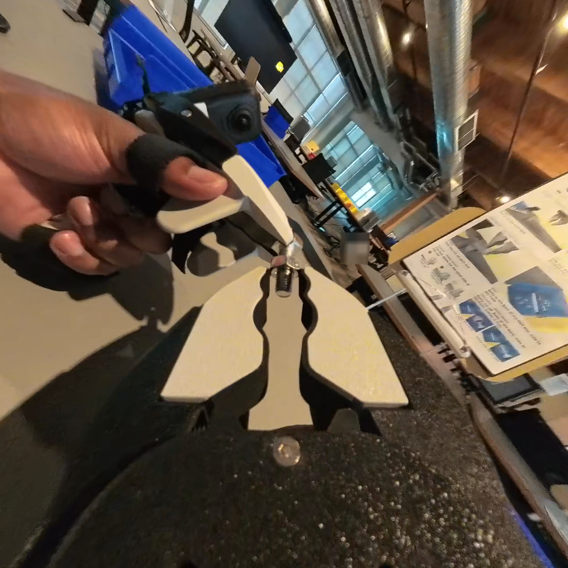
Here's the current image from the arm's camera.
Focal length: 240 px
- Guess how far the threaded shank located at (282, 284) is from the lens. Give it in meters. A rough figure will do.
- 0.13 m
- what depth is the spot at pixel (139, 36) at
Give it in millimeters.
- 403 mm
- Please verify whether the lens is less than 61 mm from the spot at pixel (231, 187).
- No
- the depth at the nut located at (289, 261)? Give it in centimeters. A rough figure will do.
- 13 cm
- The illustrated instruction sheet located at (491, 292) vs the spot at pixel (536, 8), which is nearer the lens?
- The illustrated instruction sheet located at (491, 292)
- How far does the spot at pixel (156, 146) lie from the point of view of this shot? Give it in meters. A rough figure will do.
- 0.12 m
